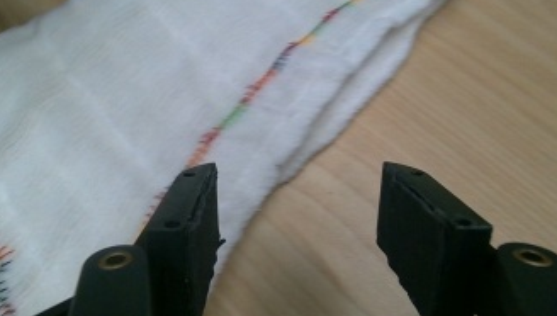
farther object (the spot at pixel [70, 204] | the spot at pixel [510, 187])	The spot at pixel [510, 187]
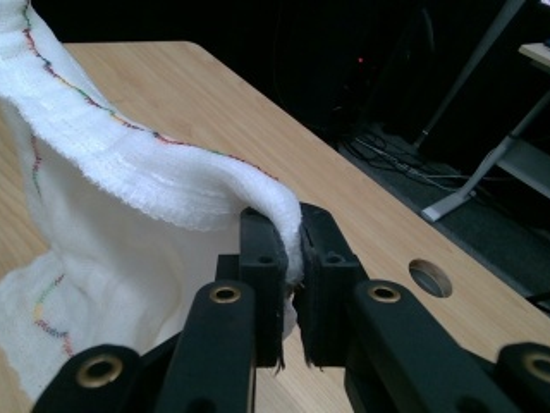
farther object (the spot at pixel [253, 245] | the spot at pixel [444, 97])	The spot at pixel [444, 97]
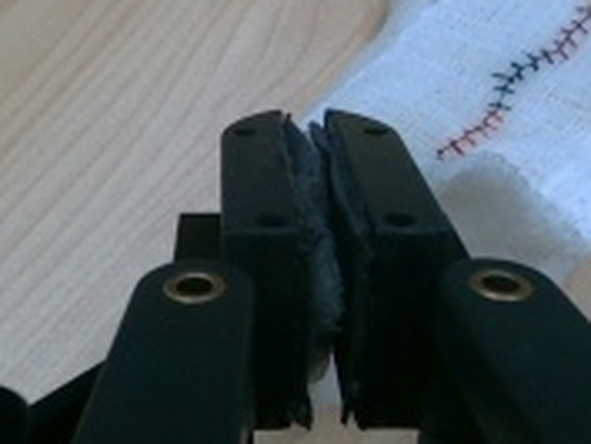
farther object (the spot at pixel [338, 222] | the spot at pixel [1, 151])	The spot at pixel [1, 151]
